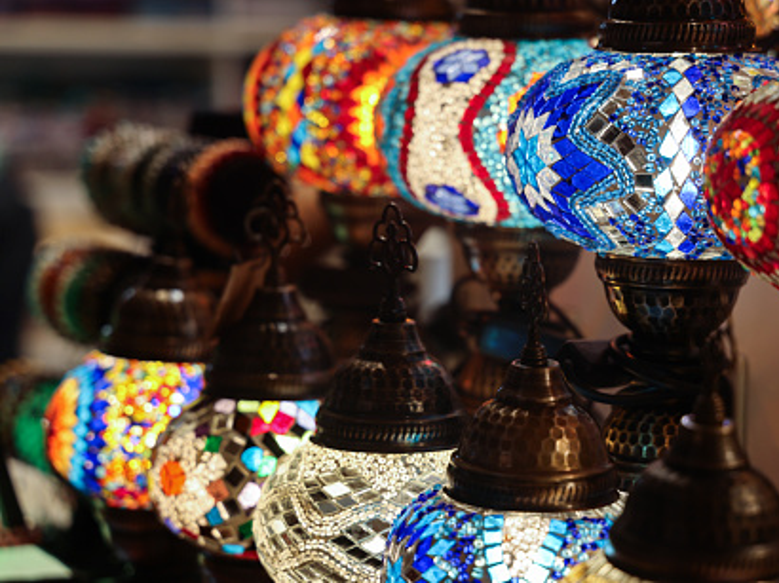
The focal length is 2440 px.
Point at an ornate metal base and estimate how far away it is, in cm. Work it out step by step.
Position in the image: (654, 350)
Edge pixels: (622, 485), (686, 263)
Size in the image = √((686 − 622)² + (485 − 263)²) = 231 px
True size ≈ 13.4 cm
Distance from the camera = focal length × true size / size in the image = 2440 × 13.4 / 231 = 141.5 cm
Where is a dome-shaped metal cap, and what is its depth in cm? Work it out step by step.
Position in the image: (532, 433)
Edge pixels: (532, 244), (532, 509)
Size in the image = 509 − 244 = 265 px
True size ≈ 13.6 cm
Distance from the camera = focal length × true size / size in the image = 2440 × 13.6 / 265 = 125.2 cm
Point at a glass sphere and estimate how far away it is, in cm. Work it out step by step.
Position in the image: (629, 147)
Edge pixels: (531, 207), (774, 59)
Size in the image = √((774 − 531)² + (207 − 59)²) = 285 px
True size ≈ 15.2 cm
Distance from the camera = focal length × true size / size in the image = 2440 × 15.2 / 285 = 130.1 cm
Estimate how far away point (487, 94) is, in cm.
152.2
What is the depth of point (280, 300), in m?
1.513
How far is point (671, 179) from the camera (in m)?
1.288
